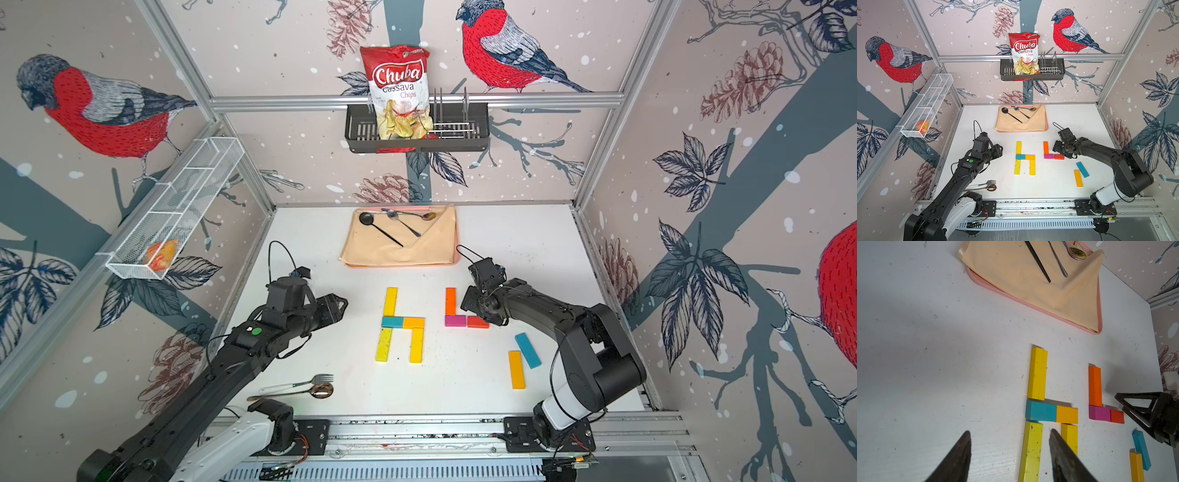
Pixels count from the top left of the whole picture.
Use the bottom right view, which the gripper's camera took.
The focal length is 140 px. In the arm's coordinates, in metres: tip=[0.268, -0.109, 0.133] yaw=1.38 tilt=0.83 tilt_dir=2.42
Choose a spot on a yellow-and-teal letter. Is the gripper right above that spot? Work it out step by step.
Yellow-and-teal letter: at (1040, 412)
Where the gripper would land: (969, 412)
Error right in the picture ≈ 0.118 m
Error up in the picture ≈ -0.006 m
Picture right, in the arm's axes = (cos(yaw), sin(yaw)) = (cos(1.38), sin(1.38)) = (0.190, 0.982)
Picture up, in the arm's axes = (-sin(yaw), cos(yaw)) = (-0.982, 0.190)
Move = error right × picture right + error up × picture up = 0.118 × (0.190, 0.982) + (-0.006) × (-0.982, 0.190) = (0.028, 0.115) m
New position = tip + move = (0.268, -0.109) + (0.028, 0.115) = (0.296, 0.006) m
Distance to move = √(0.028² + 0.115²) = 0.118 m
Lined up (within 0.02 m)? 0.118 ≥ 0.02, so no
